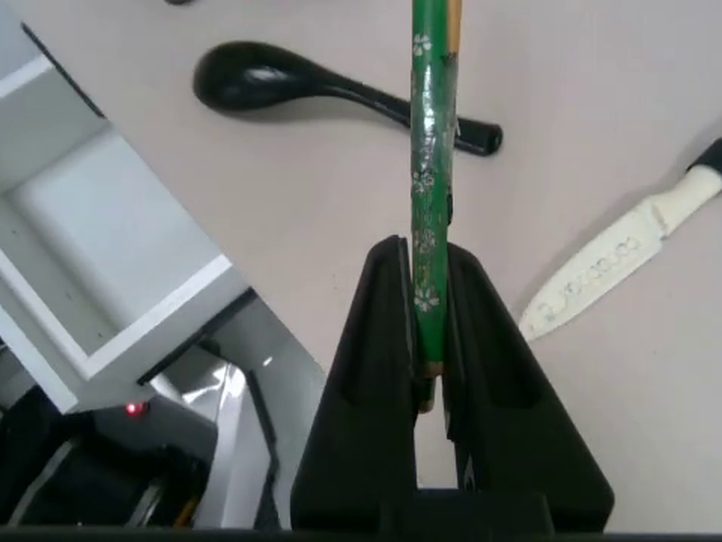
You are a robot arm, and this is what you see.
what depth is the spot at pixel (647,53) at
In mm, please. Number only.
338
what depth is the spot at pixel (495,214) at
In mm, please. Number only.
287
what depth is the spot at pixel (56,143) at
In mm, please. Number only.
643
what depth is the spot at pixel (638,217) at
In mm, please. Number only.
268
